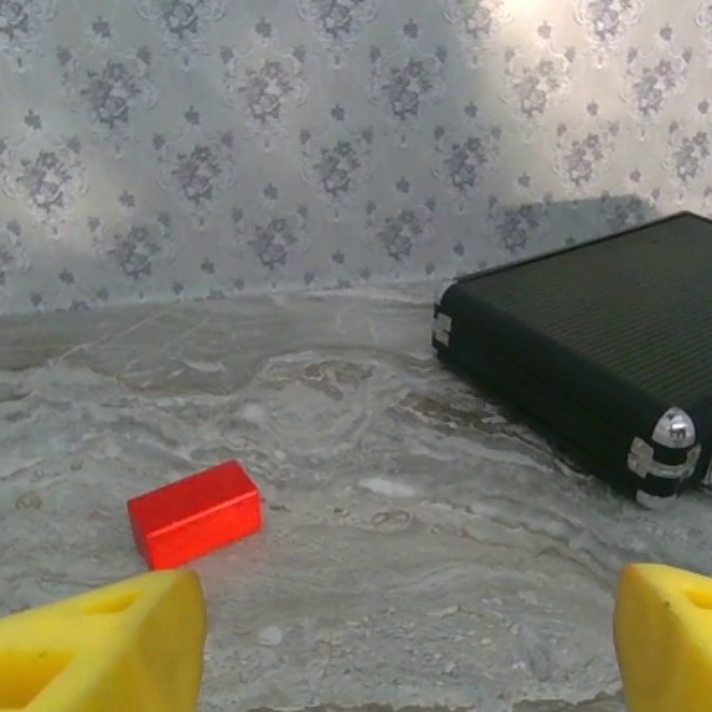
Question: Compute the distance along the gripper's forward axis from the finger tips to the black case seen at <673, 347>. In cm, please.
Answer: 31.4

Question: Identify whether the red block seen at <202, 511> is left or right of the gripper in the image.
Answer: left

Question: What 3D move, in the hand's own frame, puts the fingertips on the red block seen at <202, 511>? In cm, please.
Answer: left 10.1, down 15.6 and forward 21.0

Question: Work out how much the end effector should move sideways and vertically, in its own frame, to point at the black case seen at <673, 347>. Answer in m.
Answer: right 0.162 and down 0.115

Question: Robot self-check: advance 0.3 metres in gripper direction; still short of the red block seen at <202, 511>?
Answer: No

